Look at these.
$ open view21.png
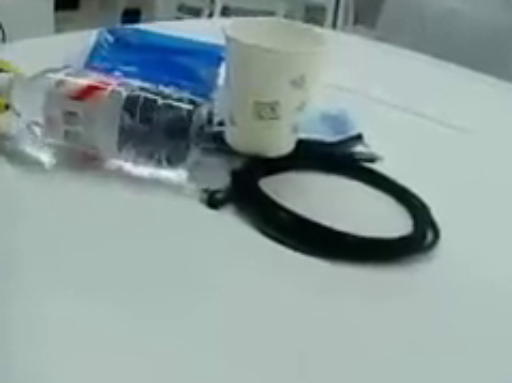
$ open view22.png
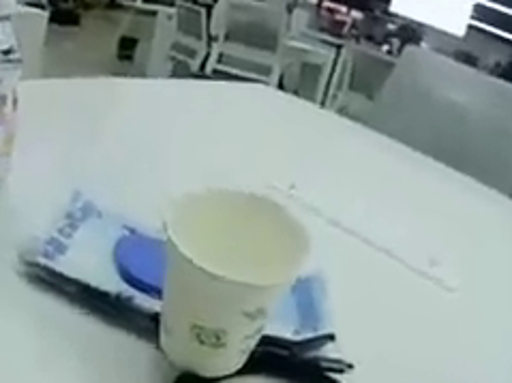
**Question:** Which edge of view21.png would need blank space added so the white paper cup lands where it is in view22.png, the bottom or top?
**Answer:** Top.

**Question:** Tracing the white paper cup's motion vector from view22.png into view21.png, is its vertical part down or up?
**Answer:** Up.

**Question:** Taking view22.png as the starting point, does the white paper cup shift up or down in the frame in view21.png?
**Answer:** Up.

